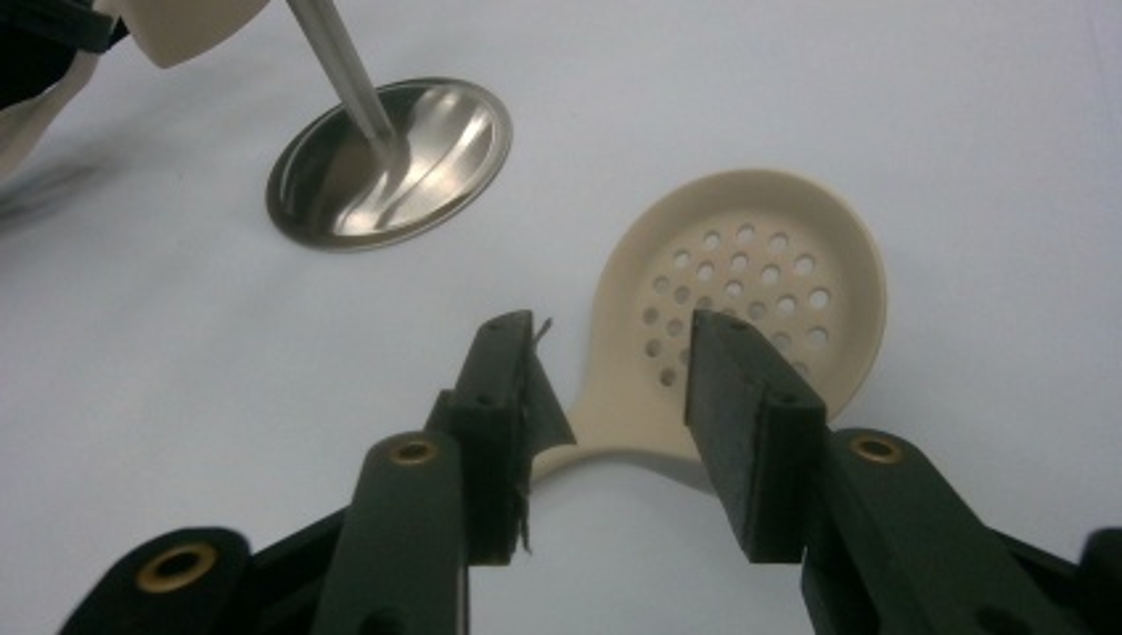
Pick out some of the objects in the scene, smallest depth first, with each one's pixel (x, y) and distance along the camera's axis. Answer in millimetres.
1. beige slotted spoon: [779, 252]; 195 mm
2. metal ladle: [392, 162]; 316 mm

